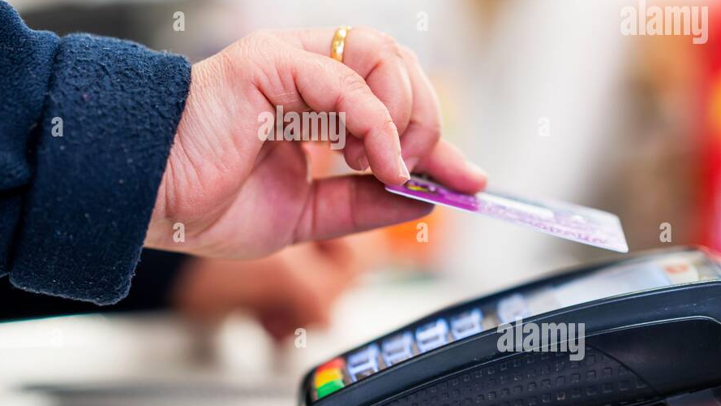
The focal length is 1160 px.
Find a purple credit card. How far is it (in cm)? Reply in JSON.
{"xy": [526, 213], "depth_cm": 41.6}
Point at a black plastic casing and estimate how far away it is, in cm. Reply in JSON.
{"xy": [615, 370], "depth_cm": 36.3}
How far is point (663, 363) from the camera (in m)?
0.363
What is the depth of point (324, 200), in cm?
46.0
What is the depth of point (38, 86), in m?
0.362
